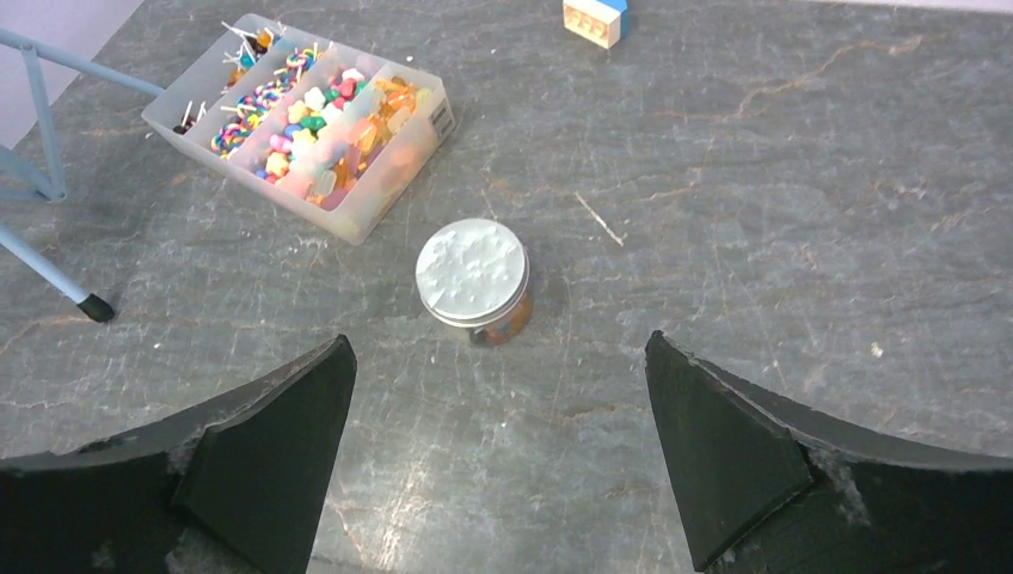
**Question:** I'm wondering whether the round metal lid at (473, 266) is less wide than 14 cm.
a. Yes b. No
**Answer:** a

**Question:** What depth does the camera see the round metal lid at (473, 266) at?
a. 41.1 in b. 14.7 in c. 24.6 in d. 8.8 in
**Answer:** b

